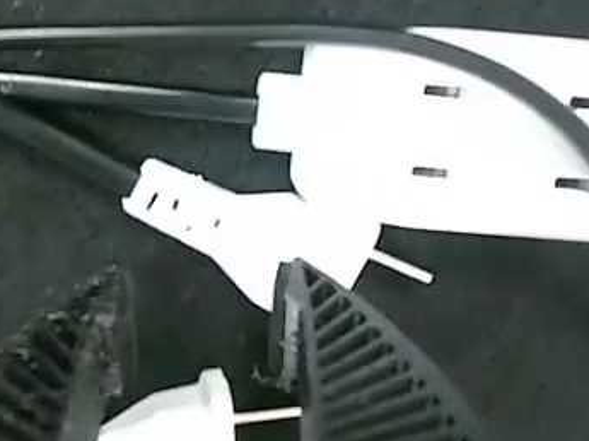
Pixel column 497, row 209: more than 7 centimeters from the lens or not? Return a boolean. True
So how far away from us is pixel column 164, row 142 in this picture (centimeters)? The camera is 12.5 centimeters from pixel column 164, row 142.
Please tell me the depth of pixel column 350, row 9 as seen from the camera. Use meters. Somewhere near 0.127 meters.
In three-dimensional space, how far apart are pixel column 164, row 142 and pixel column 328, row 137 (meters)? Around 0.027 meters, point to point.
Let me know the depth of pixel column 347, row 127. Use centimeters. Somewhere near 12.7 centimeters.
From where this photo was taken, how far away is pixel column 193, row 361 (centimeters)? It's 13.7 centimeters away.
